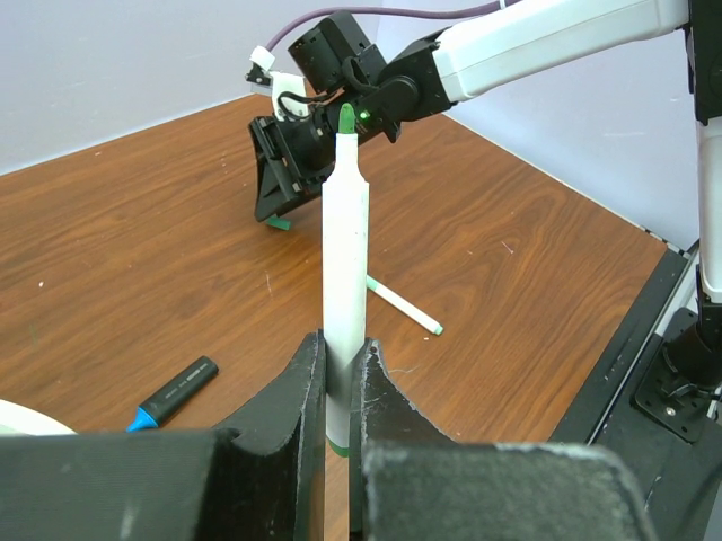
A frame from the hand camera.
Prompt: Checking: how far is the spot at (401,202) from my camera right now?
Response: approximately 654 mm

Prompt: Could you estimate how far the spot at (295,134) is from the camera?
Response: approximately 484 mm

Prompt: Compute the depth of the spot at (94,53) in camera coordinates.
Response: approximately 567 mm

Prompt: How much distance separates the camera from the spot at (468,131)?
Response: approximately 824 mm

Prompt: I'd like to know the distance between the spot at (137,197) and the spot at (468,131).
Response: approximately 578 mm

Prompt: What distance is the spot at (583,69) from the camera at?
Response: approximately 707 mm

Prompt: How far back from the lens is the spot at (599,334)?
Response: approximately 548 mm

Prompt: Find the distance between the spot at (137,197) and the camera.
Response: approximately 576 mm

